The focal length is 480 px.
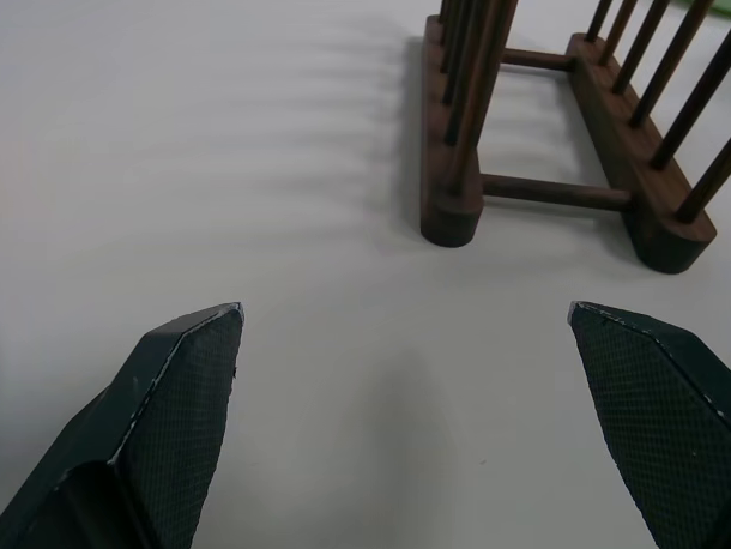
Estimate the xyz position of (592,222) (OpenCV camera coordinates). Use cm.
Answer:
(10.3, -2.4, 21.4)

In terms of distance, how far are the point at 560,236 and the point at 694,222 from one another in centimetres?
5.1

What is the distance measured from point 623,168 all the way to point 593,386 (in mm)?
166

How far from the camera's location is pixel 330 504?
0.121m

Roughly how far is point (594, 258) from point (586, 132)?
11.1cm

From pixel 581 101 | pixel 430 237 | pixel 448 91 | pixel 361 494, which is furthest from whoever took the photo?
pixel 581 101

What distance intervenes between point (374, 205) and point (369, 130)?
0.062m

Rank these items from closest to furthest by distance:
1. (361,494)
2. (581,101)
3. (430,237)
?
1. (361,494)
2. (430,237)
3. (581,101)

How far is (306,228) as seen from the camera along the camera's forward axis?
19.3 centimetres

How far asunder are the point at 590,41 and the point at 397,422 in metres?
0.304

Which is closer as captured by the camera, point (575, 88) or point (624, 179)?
point (624, 179)

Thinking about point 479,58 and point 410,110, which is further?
point 410,110

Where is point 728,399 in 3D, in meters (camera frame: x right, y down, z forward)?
(0.049, 0.017, 0.063)

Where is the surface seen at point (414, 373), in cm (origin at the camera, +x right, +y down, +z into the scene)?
(1.5, 3.1, 15.0)

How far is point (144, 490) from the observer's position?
6.0cm

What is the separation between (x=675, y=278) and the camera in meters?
0.194

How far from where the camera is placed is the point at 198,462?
7.5 cm

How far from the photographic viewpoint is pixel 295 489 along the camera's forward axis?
0.397 feet

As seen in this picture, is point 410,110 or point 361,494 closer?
point 361,494

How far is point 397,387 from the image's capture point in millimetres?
147

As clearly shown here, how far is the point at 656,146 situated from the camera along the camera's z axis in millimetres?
231

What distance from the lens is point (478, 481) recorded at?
0.419 ft

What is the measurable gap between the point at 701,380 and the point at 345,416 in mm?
93
